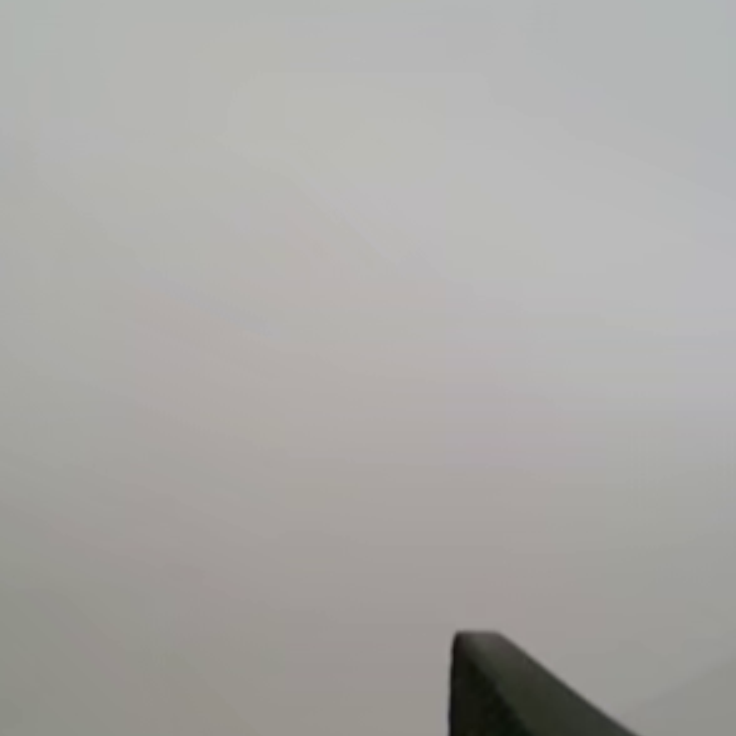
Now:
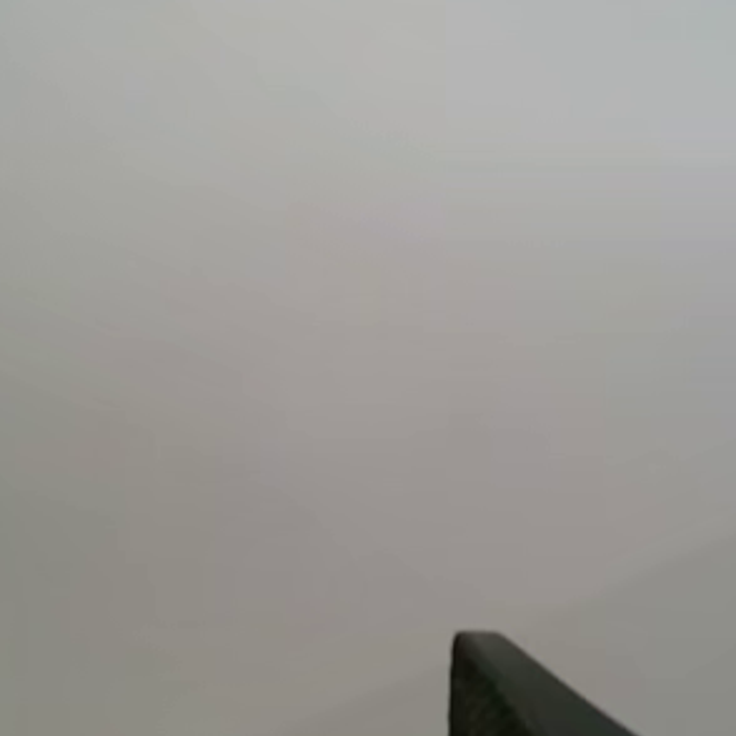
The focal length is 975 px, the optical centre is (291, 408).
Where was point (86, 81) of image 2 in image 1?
[57, 335]
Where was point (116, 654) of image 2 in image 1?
out of view
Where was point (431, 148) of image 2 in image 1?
[345, 389]
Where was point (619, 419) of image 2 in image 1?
[512, 614]
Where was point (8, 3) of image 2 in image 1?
out of view
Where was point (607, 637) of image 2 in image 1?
out of view
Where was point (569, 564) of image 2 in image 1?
out of view
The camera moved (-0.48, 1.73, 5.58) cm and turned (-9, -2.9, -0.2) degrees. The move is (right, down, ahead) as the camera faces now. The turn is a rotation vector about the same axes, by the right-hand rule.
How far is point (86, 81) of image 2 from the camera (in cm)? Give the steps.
Match in image 1: (57, 335)
Lens distortion: small
With the camera's turn undone = (57, 335) rotated by (9, 2.9, 0.2) degrees = (104, 179)
Disparity in y = 179 - 81 = 98 px
Pixels from centre = 179 - 408 = -229 px
Depth = (focal length * move down - pixels from centre * move ahead) / disparity = (975 * 1.73 - (-229) * 5.58) / 98 = (1686.75 - (-1277.82)) / 98 = 2964.57 / 98 = 30.3 cm
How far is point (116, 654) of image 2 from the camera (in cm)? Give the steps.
Match in image 1: out of view, so can't triangulate
Depth ~ 33.7 cm
